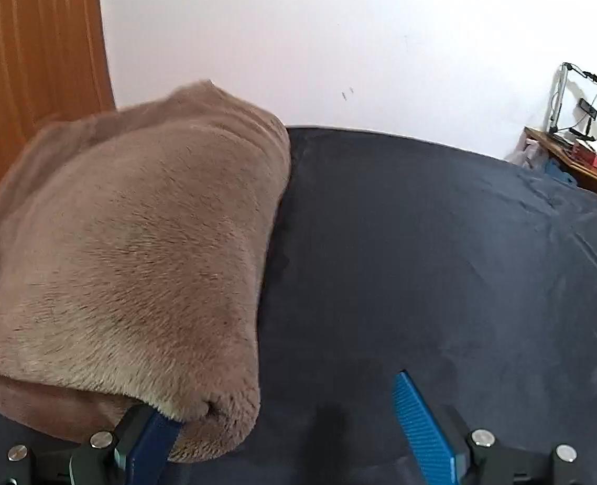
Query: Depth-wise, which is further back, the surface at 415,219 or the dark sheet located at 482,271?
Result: surface at 415,219
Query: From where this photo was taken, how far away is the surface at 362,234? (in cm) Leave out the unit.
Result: 20.9
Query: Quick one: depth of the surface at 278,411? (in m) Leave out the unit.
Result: 0.118
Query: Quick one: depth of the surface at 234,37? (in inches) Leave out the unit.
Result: 47.3
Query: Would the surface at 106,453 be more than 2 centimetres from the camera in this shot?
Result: yes
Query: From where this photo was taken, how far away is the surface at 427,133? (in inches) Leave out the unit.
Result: 53.5
